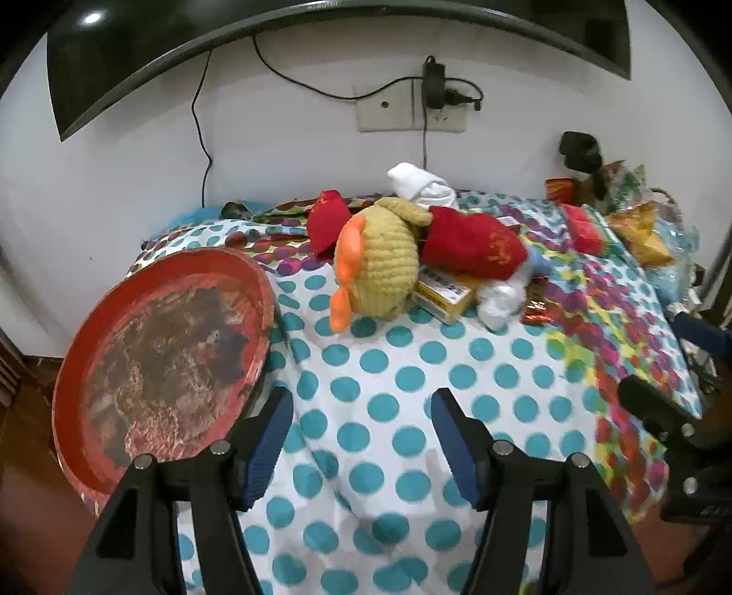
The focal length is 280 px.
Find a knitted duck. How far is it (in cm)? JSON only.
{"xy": [379, 270], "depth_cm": 20.5}
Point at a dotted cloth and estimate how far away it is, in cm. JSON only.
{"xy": [411, 380], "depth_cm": 22.2}
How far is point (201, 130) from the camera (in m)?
0.33
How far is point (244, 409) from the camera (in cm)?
17.7
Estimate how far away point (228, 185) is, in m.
0.41
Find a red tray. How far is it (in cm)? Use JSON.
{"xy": [160, 357], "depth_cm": 25.1}
